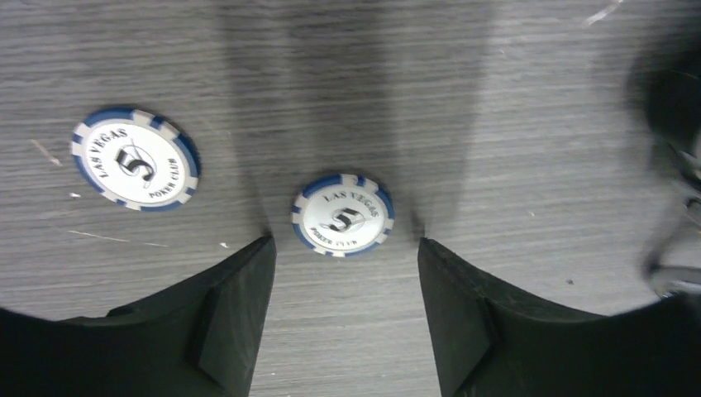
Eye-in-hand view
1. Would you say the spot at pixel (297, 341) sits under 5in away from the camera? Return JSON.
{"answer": false}
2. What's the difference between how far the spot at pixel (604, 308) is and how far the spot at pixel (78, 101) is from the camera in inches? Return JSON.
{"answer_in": 3.2}
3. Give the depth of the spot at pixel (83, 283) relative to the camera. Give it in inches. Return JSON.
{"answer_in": 6.2}
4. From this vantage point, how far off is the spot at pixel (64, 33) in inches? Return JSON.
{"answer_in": 3.9}
